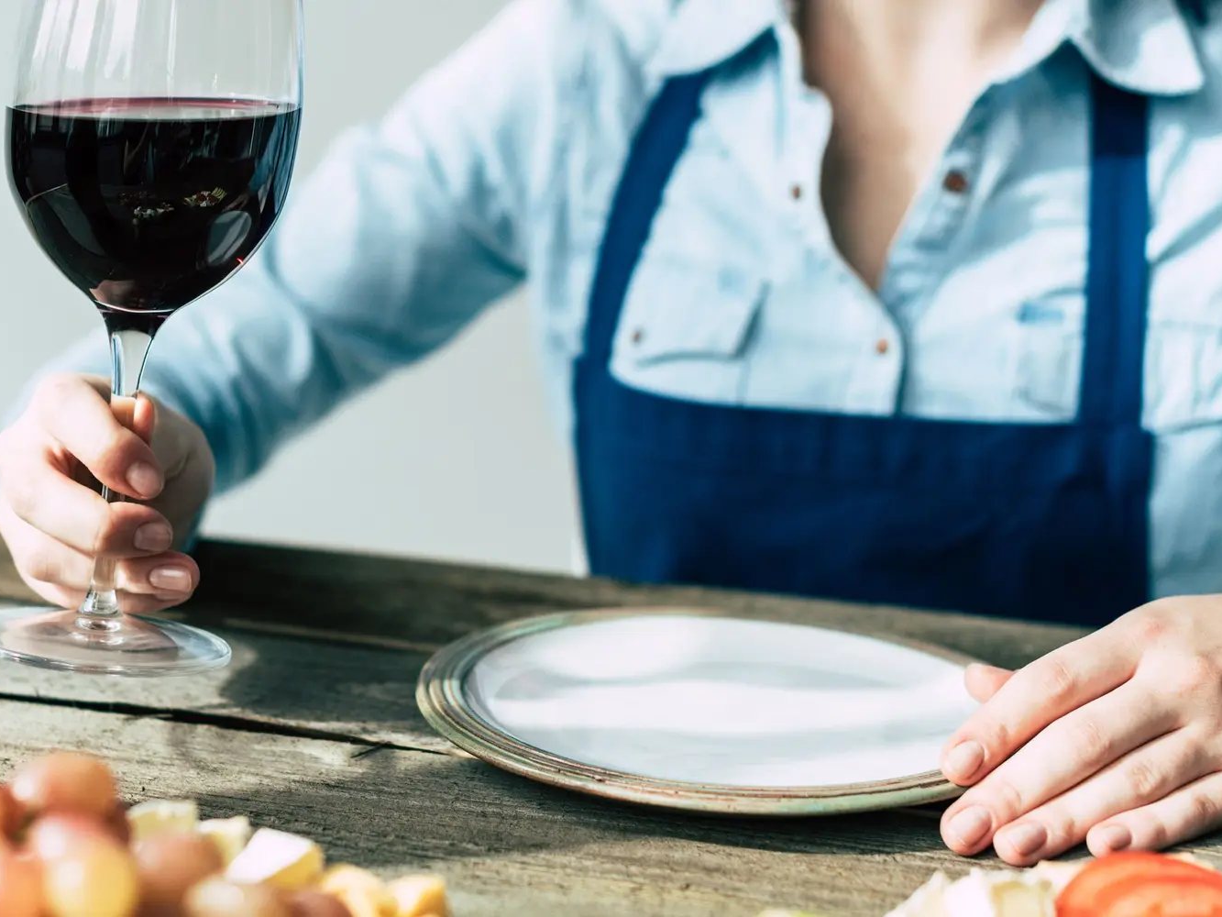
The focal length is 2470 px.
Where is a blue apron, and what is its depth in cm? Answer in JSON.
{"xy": [881, 464], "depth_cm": 115.8}
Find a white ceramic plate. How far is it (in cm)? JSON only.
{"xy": [705, 708], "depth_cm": 80.3}
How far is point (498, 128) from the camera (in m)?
1.28
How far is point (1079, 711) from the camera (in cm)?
74.1
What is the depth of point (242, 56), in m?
0.76
